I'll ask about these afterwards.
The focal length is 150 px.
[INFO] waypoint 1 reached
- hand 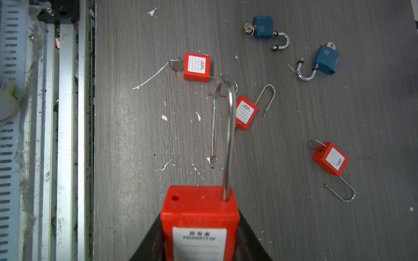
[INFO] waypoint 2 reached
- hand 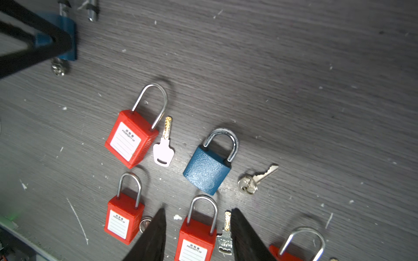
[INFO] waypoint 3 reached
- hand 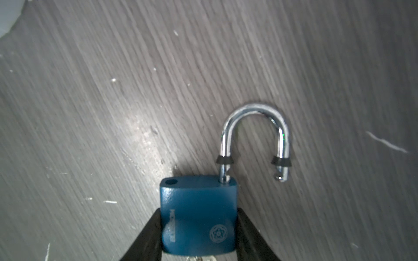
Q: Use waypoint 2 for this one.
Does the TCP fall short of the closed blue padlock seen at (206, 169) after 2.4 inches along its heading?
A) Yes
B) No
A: B
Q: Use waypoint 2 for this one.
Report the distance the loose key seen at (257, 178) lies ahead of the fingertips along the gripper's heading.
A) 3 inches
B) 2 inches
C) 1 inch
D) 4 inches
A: B
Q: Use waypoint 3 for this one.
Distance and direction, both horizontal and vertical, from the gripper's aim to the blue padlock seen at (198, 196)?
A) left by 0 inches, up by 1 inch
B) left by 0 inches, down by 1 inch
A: A
